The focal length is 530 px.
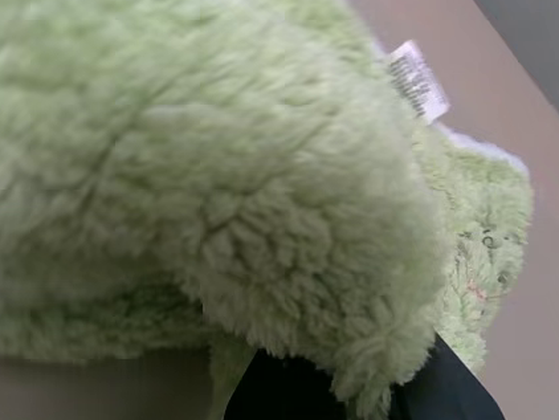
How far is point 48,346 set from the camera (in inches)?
3.13

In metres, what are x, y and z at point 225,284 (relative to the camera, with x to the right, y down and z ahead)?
(-0.006, 0.009, 0.062)

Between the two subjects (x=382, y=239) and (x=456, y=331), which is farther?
(x=456, y=331)

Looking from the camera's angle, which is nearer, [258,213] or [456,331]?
[258,213]

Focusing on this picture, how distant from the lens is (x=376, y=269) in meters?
0.061

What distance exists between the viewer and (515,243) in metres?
0.141

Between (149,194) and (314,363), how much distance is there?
0.093 feet

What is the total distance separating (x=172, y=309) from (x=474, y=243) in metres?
0.078

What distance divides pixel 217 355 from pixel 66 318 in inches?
0.96

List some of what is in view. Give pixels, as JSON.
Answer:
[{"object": "small white tag", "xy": [417, 80]}, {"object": "towel", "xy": [154, 162]}]

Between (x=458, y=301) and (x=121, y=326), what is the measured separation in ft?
0.227

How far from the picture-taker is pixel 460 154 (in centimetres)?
13.7

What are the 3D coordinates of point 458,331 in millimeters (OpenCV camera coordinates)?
(37, 25, 105)

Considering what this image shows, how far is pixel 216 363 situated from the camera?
0.085m

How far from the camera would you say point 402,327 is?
62 millimetres

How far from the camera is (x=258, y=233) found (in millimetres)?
59

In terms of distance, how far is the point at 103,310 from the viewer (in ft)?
0.259
